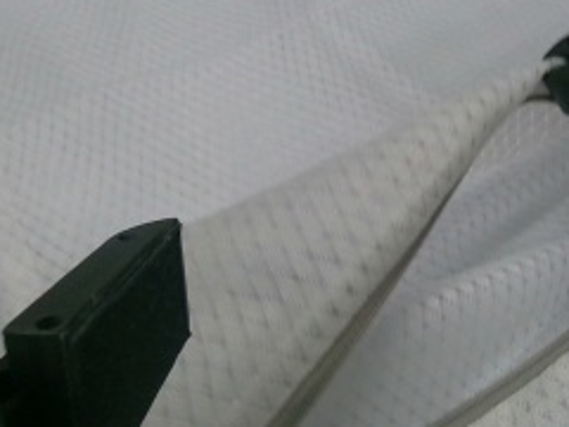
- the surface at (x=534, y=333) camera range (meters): 0.170
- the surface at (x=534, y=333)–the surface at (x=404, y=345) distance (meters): 0.046
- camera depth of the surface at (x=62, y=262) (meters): 0.207
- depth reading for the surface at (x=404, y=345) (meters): 0.170
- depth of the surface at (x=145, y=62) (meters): 0.271
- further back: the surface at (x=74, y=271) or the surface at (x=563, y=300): surface at (x=563, y=300)
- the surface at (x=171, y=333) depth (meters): 0.093
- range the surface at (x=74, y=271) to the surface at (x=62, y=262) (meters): 0.136
